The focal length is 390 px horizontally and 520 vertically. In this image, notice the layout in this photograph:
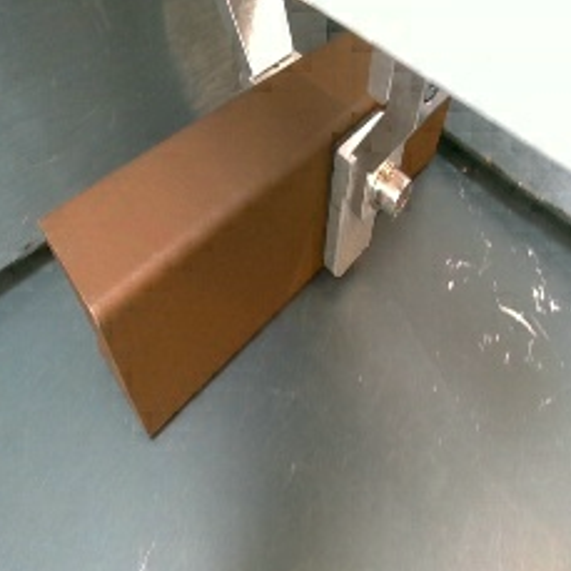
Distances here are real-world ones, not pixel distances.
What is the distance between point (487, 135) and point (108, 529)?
0.181m

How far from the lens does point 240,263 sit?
11.5 centimetres

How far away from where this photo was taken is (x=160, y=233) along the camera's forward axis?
97mm

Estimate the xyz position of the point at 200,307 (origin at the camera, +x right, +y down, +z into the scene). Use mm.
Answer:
(-24, 5, 111)

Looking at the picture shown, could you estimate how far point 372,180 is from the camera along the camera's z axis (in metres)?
0.123

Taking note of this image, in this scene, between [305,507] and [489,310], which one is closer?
[305,507]

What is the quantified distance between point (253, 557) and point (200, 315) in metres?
0.051

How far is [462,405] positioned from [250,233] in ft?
0.264

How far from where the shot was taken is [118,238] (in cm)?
9.6

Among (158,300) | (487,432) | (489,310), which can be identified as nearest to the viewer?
(158,300)

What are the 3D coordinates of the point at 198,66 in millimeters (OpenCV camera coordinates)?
(-37, -71, 168)

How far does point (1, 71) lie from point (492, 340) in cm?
18.2

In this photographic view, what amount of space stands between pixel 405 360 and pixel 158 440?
0.270ft

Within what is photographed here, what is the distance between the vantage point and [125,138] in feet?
0.499

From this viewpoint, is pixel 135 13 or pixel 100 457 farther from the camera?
pixel 135 13

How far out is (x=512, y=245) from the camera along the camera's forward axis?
0.533 ft

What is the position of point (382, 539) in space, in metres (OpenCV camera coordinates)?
(0.027, 0.053, 0.106)

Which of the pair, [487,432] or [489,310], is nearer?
[487,432]

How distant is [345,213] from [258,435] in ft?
0.199

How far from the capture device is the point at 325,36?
0.681 feet

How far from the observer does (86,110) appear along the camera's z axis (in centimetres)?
14.4

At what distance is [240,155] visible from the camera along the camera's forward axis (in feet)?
0.369

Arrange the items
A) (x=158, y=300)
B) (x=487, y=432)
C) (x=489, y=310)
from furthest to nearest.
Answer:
(x=489, y=310) → (x=487, y=432) → (x=158, y=300)
